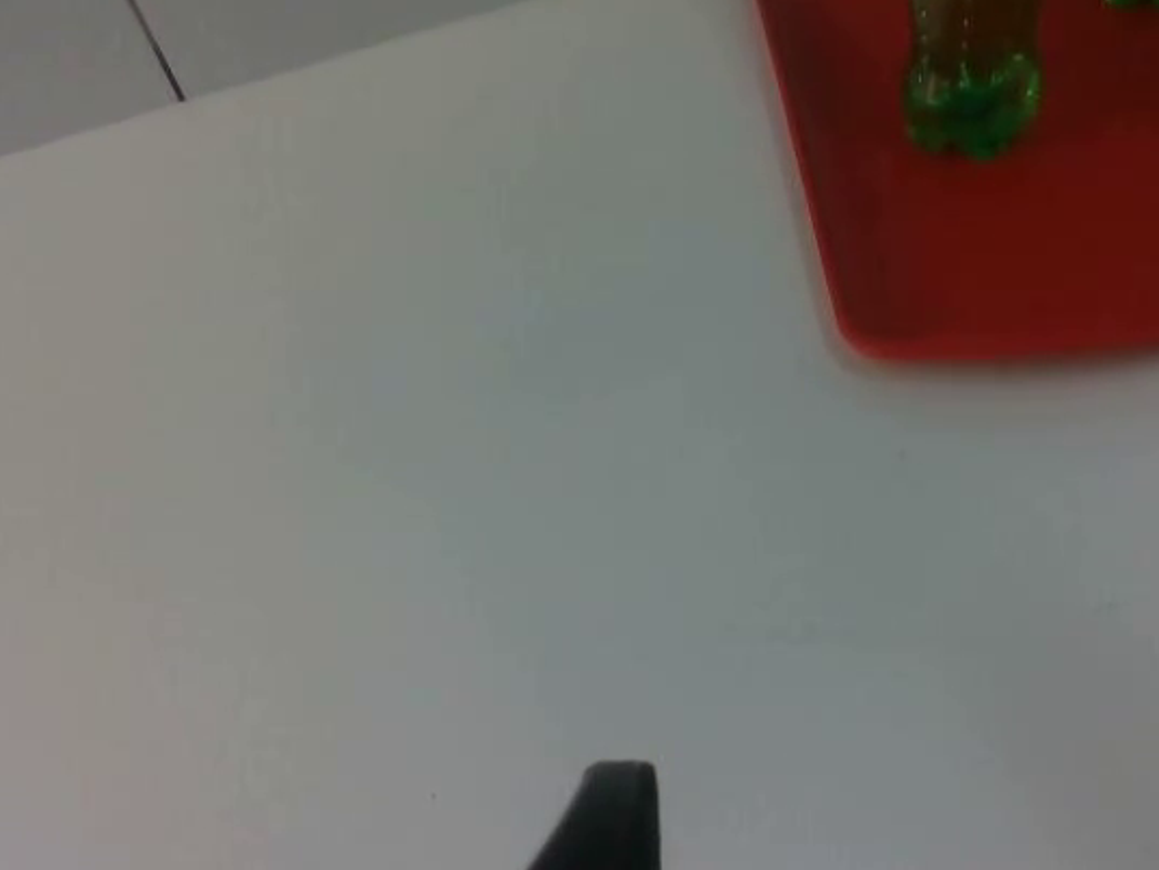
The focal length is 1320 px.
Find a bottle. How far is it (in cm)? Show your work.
Pixel: (974, 83)
Edges: (914, 47), (1035, 51)
Apparent size = √((1035 − 914)² + (51 − 47)²) = 121 px
Real size ≈ 5.3 cm
Distance from the camera = focal length × real size / apparent size = 1320 × 5.3 / 121 = 57.8 cm
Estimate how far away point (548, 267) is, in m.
0.606
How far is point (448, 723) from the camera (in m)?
0.464
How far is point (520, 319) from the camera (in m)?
0.587
